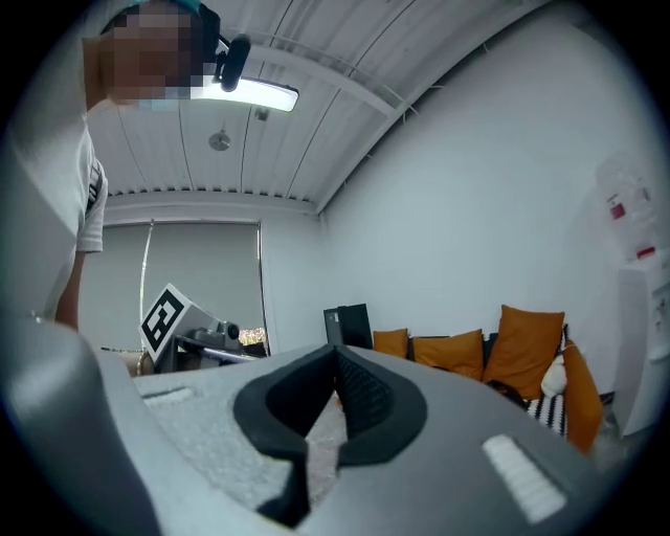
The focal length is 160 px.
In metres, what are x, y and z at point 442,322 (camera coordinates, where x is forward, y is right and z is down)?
(1.047, 0.816, 0.423)

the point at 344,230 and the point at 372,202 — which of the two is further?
the point at 344,230

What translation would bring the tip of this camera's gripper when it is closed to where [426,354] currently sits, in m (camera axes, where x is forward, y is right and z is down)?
(0.841, 0.647, 0.558)

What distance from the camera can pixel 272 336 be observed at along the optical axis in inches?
72.22

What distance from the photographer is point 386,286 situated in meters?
1.54

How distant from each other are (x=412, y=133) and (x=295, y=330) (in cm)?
261.7

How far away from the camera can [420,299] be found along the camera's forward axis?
1.23 metres

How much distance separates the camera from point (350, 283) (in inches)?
80.29

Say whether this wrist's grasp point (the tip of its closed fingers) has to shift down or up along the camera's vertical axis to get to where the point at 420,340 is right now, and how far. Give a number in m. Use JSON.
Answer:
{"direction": "down", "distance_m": 0.504}

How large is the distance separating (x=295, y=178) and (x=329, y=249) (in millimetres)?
1173

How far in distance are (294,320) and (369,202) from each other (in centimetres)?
176.1

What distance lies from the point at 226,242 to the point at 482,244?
2.83 metres

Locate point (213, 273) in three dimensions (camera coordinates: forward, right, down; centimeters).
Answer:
(183.8, -167.3, 7.9)

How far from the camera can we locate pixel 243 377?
0.06 metres

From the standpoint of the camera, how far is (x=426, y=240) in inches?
46.39

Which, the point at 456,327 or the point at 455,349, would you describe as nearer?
the point at 455,349

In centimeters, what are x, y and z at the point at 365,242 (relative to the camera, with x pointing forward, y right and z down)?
(179.3, 34.5, -29.6)

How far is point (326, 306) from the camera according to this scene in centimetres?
227.9

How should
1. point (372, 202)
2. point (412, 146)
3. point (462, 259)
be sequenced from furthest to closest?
point (372, 202) → point (412, 146) → point (462, 259)

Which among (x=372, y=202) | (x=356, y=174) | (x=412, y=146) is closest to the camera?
(x=412, y=146)

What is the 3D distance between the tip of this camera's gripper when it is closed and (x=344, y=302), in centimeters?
207.6

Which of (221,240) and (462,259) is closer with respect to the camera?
(462,259)

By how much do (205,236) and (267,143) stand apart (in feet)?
5.03

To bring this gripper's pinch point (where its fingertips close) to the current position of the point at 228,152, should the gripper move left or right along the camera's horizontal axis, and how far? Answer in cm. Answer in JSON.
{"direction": "left", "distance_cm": 120.5}

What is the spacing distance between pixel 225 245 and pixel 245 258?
1.165ft

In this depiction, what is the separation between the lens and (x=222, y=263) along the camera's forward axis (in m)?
1.93

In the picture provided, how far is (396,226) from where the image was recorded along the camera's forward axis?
1.44 meters
